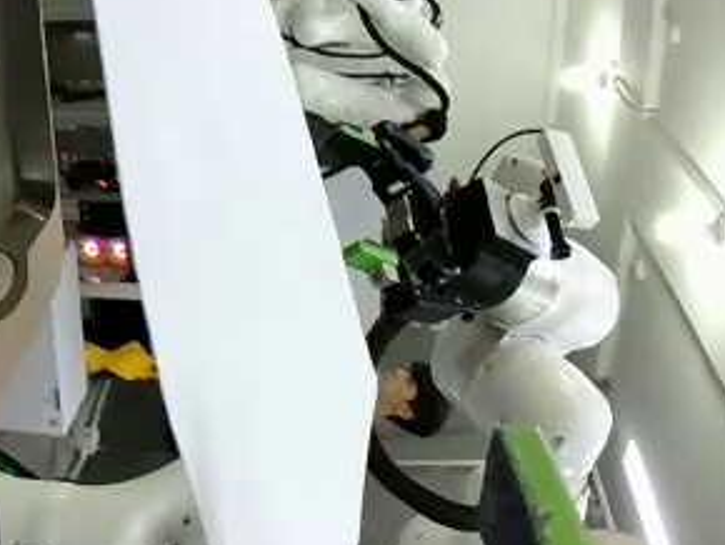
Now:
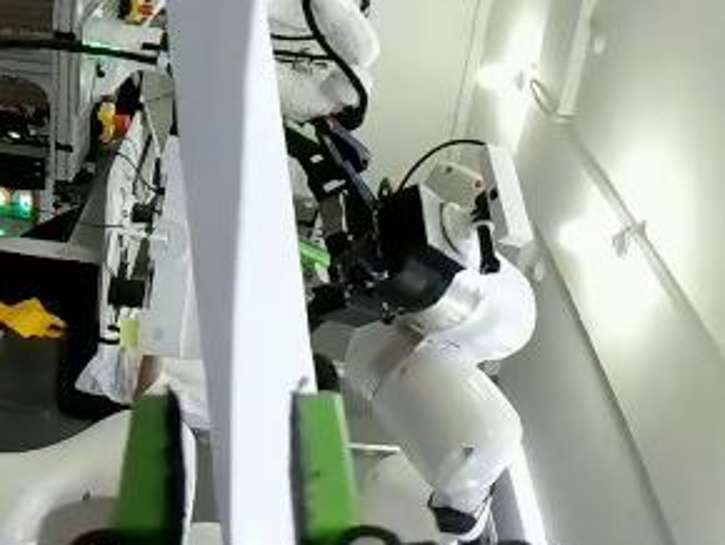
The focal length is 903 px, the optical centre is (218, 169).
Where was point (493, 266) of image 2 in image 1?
[564, 251]
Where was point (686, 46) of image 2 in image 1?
out of view
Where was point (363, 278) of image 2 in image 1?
[435, 276]
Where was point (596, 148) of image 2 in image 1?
[684, 138]
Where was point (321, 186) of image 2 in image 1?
[385, 189]
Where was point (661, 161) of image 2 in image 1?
out of view
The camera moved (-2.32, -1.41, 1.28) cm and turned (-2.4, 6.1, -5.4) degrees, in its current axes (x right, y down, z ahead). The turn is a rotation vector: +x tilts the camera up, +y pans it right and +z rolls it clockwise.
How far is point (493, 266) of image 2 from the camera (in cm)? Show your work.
Same point in image 1: (564, 251)
Lens distortion: too large to triangulate
Estimated depth ≈ 66.7 cm
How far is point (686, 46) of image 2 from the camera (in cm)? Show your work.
Same point in image 1: out of view, so can't triangulate
Estimated depth ≈ 283.0 cm
